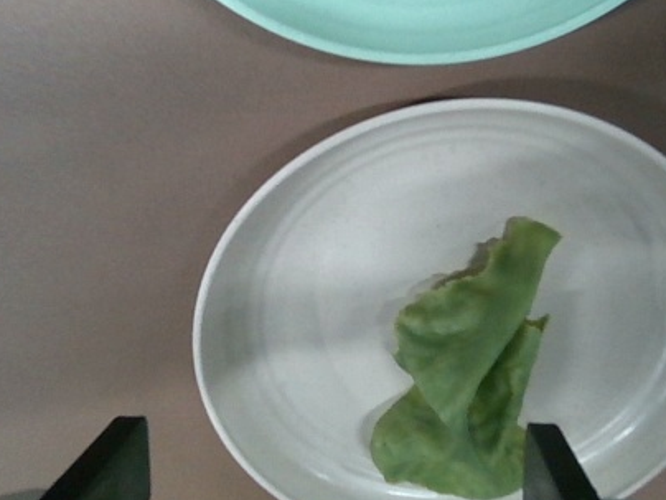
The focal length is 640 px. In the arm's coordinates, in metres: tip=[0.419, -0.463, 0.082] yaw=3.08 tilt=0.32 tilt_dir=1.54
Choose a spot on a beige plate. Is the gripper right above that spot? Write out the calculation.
Beige plate: pixel (272, 306)
Going straight down, the gripper lands at: (346, 287)
Offset right in the picture ~ -0.028 m
Offset up in the picture ~ -0.006 m
Picture right, in the arm's axes = (cos(yaw), sin(yaw)) = (cos(3.08), sin(3.08)) = (-0.998, 0.062)
Picture up, in the arm's axes = (-sin(yaw), cos(yaw)) = (-0.062, -0.998)
Move = offset right * picture right + offset up * picture up = -0.028 * (-0.998, 0.062) + (-0.006) * (-0.062, -0.998) = (0.028, 0.004) m
New position = tip + move = (0.419, -0.463) + (0.028, 0.004) = (0.447, -0.459) m
Distance to move = sqrt(0.028**2 + 0.004**2) = 0.028 m
Lined up (within 0.02 m)? 0.028 >= 0.02, so no
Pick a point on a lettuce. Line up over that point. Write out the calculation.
Lettuce: pixel (473, 380)
Going straight down, the gripper lands at: (346, 287)
Offset right in the picture ~ 0.043 m
Offset up in the picture ~ -0.012 m
Picture right, in the arm's axes = (cos(yaw), sin(yaw)) = (cos(3.08), sin(3.08)) = (-0.998, 0.062)
Picture up, in the arm's axes = (-sin(yaw), cos(yaw)) = (-0.062, -0.998)
Move = offset right * picture right + offset up * picture up = 0.043 * (-0.998, 0.062) + (-0.012) * (-0.062, -0.998) = (-0.042, 0.015) m
New position = tip + move = (0.419, -0.463) + (-0.042, 0.015) = (0.377, -0.448) m
Distance to move = sqrt((-0.042)**2 + 0.015**2) = 0.045 m
Lined up to begin with (within 0.02 m)? 0.045 >= 0.02, so no
